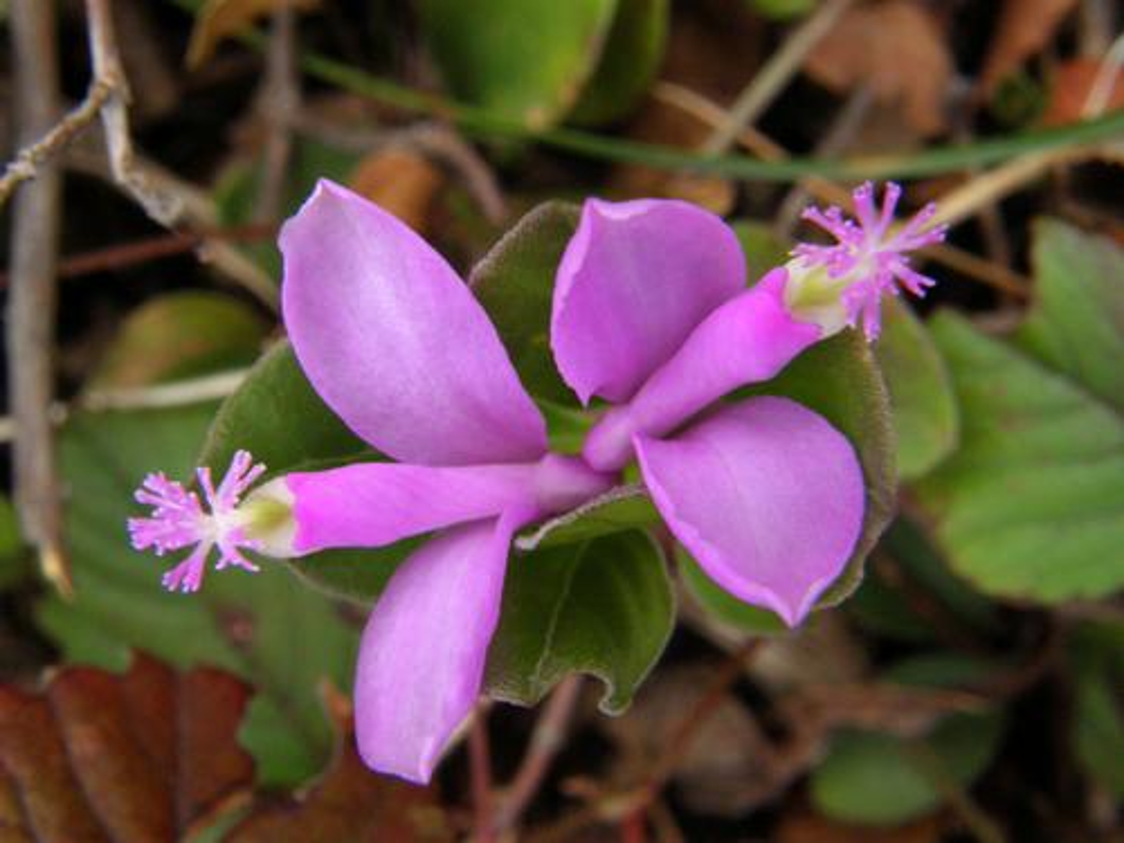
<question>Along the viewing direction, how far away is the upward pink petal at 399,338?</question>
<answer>0.105 m</answer>
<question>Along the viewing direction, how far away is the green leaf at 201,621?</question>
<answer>0.148 m</answer>
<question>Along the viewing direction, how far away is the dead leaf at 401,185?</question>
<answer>0.151 m</answer>
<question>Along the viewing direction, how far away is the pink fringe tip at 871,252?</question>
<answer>0.105 m</answer>
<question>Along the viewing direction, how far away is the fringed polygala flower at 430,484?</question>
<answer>0.106 m</answer>
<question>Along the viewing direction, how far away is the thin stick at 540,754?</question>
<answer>0.146 m</answer>
